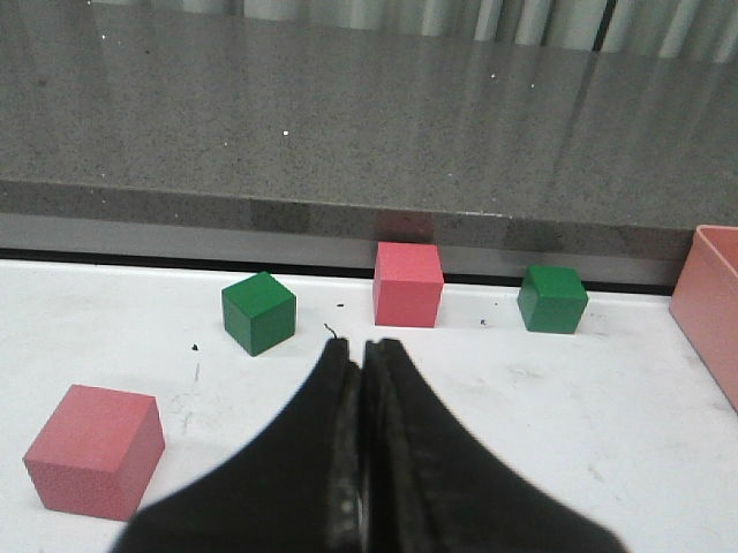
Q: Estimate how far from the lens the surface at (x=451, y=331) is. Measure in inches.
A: 22.0 in
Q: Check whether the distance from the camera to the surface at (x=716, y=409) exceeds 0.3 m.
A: yes
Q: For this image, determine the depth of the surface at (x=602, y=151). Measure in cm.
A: 70.6 cm
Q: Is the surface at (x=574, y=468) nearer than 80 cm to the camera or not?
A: yes
